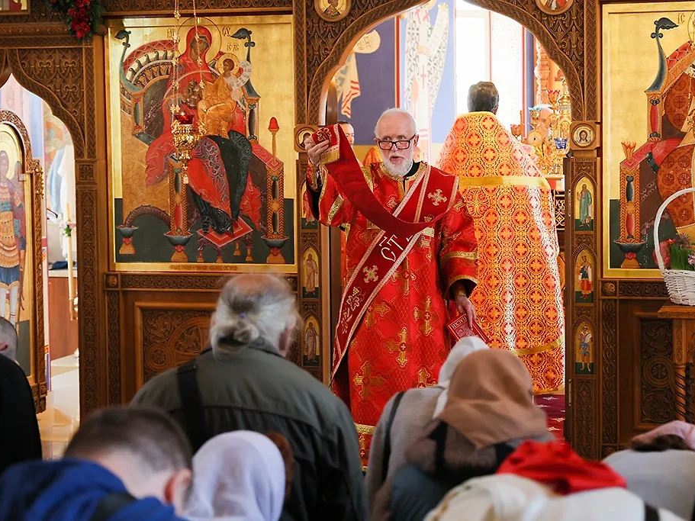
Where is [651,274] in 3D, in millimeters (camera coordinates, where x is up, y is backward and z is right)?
(-76, -5572, 1672)

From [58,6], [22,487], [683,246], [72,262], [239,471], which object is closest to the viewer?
[22,487]

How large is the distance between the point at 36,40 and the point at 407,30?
16.0 ft

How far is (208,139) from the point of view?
19.9 ft

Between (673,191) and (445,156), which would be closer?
(673,191)

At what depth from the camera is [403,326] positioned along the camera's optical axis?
4872 millimetres

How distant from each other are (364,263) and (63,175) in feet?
24.1

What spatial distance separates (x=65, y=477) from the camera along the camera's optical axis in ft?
4.61

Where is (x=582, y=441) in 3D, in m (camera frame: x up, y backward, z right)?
(-1.00, -5.59, 1.30)

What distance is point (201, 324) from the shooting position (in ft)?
19.9

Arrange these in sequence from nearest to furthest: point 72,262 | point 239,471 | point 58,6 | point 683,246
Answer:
point 239,471, point 683,246, point 58,6, point 72,262

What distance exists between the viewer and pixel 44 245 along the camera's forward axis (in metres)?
7.67

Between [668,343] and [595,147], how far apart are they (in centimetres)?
115

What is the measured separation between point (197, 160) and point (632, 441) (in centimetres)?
404

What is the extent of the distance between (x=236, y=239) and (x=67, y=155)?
6.05 meters

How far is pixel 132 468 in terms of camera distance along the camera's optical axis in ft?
5.37

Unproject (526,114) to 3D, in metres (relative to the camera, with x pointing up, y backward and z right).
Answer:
(1.87, -13.03, 2.31)

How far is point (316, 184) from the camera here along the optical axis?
490 cm

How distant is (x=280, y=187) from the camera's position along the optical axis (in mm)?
5962

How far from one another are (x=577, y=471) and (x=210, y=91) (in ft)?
15.6

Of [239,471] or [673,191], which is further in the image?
[673,191]

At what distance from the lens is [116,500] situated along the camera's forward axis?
56.4 inches
